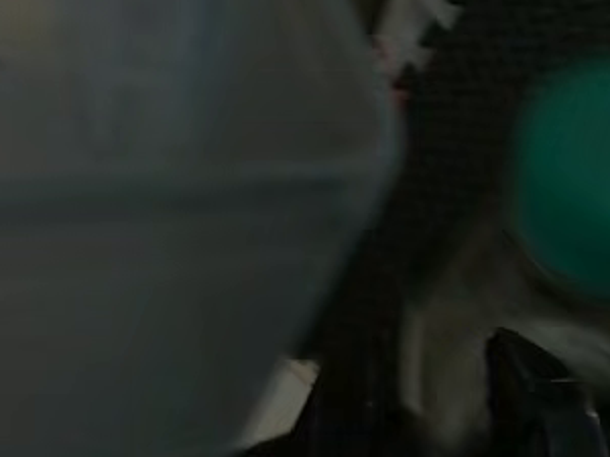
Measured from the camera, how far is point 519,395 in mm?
87

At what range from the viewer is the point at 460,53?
32.63 inches

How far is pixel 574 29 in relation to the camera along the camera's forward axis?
31.27 inches

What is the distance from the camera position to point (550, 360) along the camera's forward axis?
0.313 feet

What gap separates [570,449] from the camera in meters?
0.078

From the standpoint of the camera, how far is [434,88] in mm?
835
